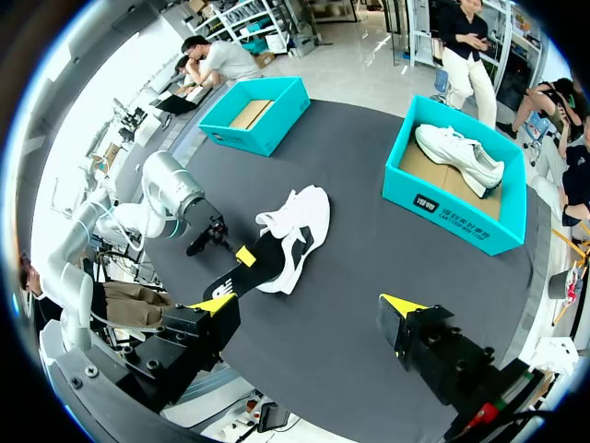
Taking depth into account, the spot at (211,257) and the spot at (460,126) are 0.878 m apart.
Between the spot at (239,230) and the spot at (183,200), the more distant from the lens is the spot at (239,230).
The depth of the spot at (189,128) is 1.043 m.
